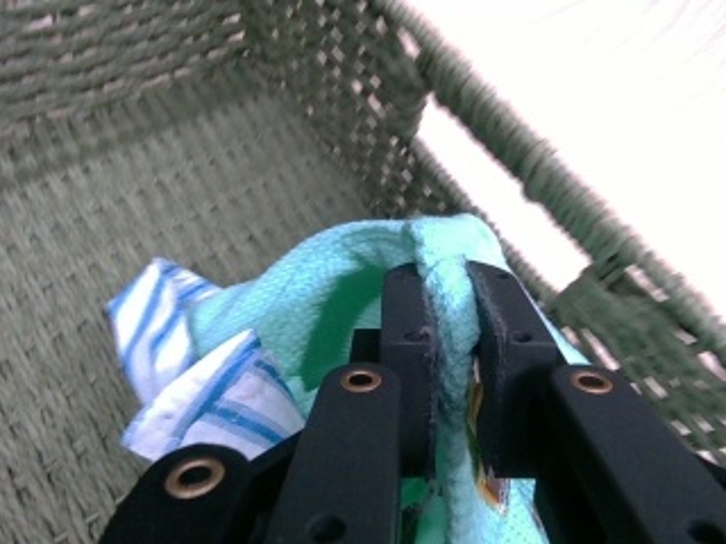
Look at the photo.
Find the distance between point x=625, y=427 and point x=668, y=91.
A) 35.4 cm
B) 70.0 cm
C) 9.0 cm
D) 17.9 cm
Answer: A
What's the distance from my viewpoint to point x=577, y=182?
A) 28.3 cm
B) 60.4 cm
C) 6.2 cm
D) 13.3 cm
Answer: D
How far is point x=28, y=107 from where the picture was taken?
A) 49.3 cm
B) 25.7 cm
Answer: B
